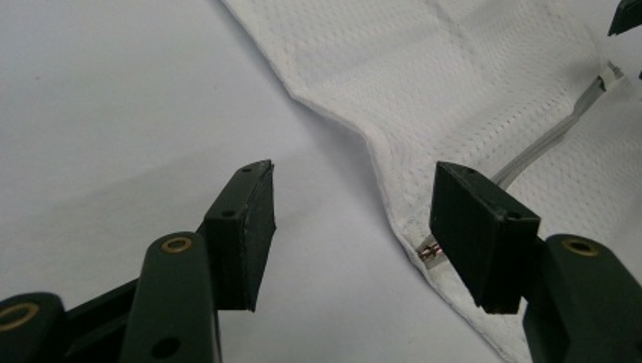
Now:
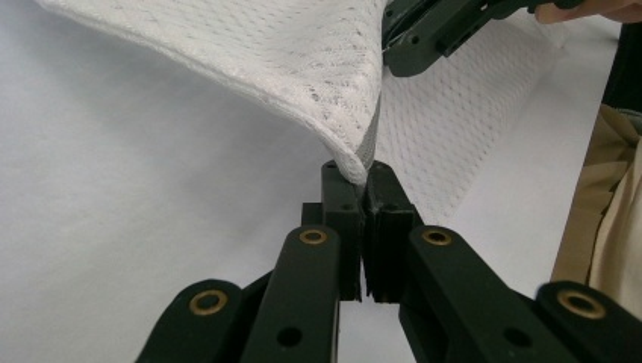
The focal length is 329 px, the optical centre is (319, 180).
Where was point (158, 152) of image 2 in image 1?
[321, 192]
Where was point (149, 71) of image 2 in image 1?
[324, 132]
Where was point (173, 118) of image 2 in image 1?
[335, 170]
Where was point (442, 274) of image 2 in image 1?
on the gripper
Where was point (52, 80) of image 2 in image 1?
[264, 127]
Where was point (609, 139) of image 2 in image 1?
out of view
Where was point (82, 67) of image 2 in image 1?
[283, 121]
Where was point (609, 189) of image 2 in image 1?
out of view
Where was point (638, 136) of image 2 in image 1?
out of view
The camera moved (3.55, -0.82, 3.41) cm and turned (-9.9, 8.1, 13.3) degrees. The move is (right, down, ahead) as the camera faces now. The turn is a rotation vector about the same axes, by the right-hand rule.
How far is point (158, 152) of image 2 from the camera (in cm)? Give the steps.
Same point in image 1: (321, 192)
Lens distortion: small
With the camera's turn undone = (321, 192) rotated by (9.9, -8.1, -13.3) degrees = (270, 140)
Parallax in x = 270 - 158 = 112 px
Pixels from centre = 270 - 319 = -49 px
Depth = (focal length × move right - pixels from centre × move ahead) / parallax = (329 × 3.55 - (-49) × 3.41) / 112 = (1167.95 - (-167.09)) / 112 = 1335.04 / 112 = 11.9 cm
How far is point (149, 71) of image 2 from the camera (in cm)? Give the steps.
Same point in image 1: (324, 132)
Lens distortion: small
With the camera's turn undone = (324, 132) rotated by (9.9, -8.1, -13.3) degrees = (258, 77)
Parallax in x = 258 - 149 = 109 px
Pixels from centre = 258 - 319 = -61 px
Depth = (focal length × move right - pixels from centre × move ahead) / parallax = (329 × 3.55 - (-61) × 3.41) / 109 = (1167.95 - (-208.01)) / 109 = 1375.96 / 109 = 12.6 cm
